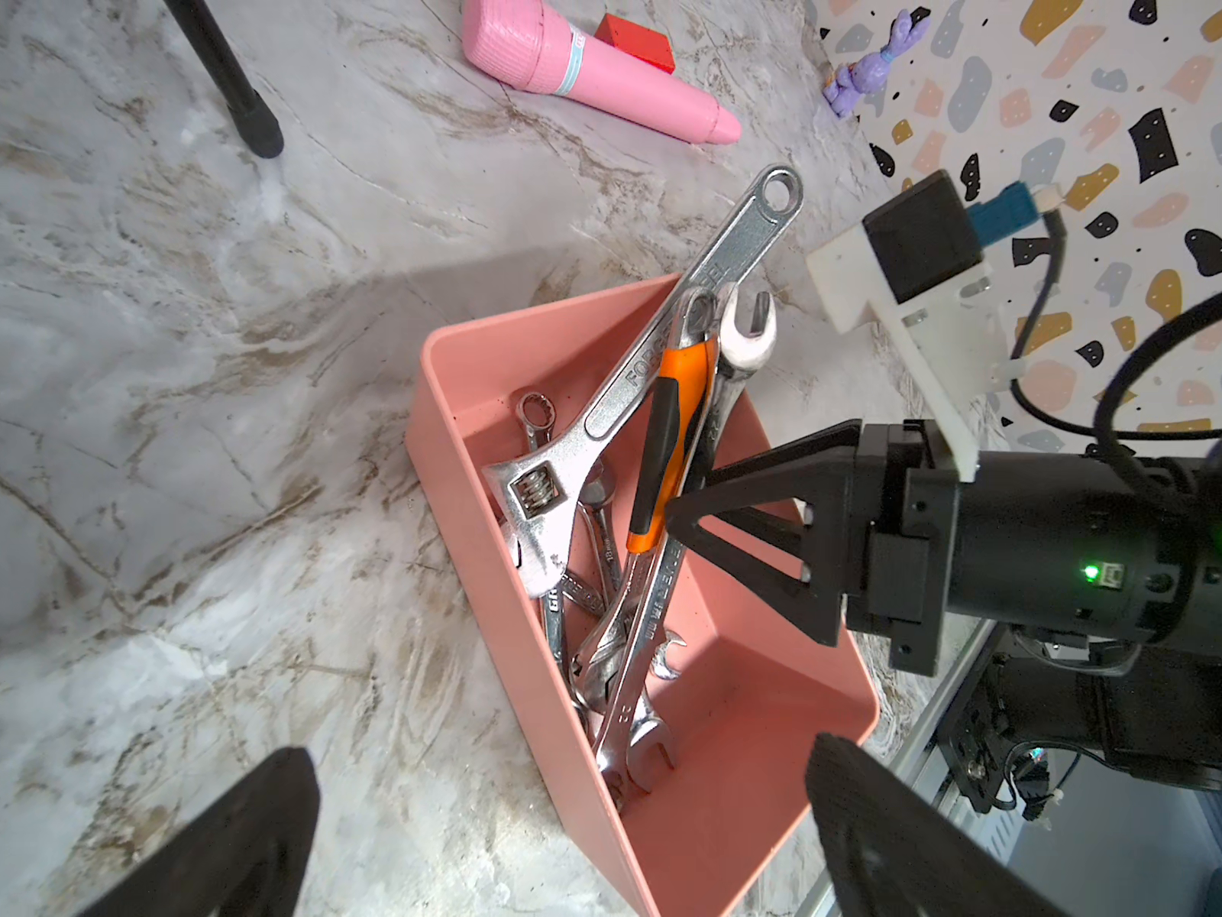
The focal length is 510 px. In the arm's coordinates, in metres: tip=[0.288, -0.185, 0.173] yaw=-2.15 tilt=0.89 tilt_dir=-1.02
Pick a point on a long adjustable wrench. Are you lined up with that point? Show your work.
Long adjustable wrench: at (534, 482)
Where the gripper would land if it went straight down: (398, 699)
Gap right in the picture ≈ 0.049 m
Gap up in the picture ≈ 0.090 m
Picture right, in the arm's axes = (cos(yaw), sin(yaw)) = (cos(-2.15), sin(-2.15)) = (-0.547, -0.837)
Picture up, in the arm's axes = (-sin(yaw), cos(yaw)) = (0.837, -0.547)
Move = gap right · picture right + gap up · picture up = 0.049 · (-0.547, -0.837) + 0.090 · (0.837, -0.547) = (0.049, -0.090) m
New position = tip + move = (0.288, -0.185) + (0.049, -0.090) = (0.337, -0.275) m
Length of the move = √(0.049² + (-0.090)²) = 0.102 m
Lined up (within 0.02 m)? 0.102 ≥ 0.02, so no
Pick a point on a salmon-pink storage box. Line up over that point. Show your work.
Salmon-pink storage box: at (767, 689)
Where the gripper would land if it went straight down: (398, 699)
Gap right in the picture ≈ 0.205 m
Gap up in the picture ≈ -0.002 m
Picture right, in the arm's axes = (cos(yaw), sin(yaw)) = (cos(-2.15), sin(-2.15)) = (-0.547, -0.837)
Picture up, in the arm's axes = (-sin(yaw), cos(yaw)) = (0.837, -0.547)
Move = gap right · picture right + gap up · picture up = 0.205 · (-0.547, -0.837) + (-0.002) · (0.837, -0.547) = (-0.114, -0.170) m
New position = tip + move = (0.288, -0.185) + (-0.114, -0.170) = (0.174, -0.355) m
Length of the move = √((-0.114)² + (-0.170)²) = 0.205 m
Lined up already (within 0.02 m)? 0.205 ≥ 0.02, so no
